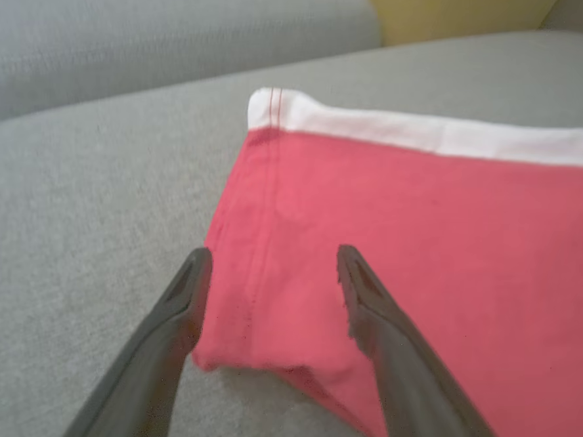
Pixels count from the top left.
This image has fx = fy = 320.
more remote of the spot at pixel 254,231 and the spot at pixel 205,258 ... the spot at pixel 254,231
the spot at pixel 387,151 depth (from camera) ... 180 millimeters
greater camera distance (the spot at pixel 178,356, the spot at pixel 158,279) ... the spot at pixel 158,279
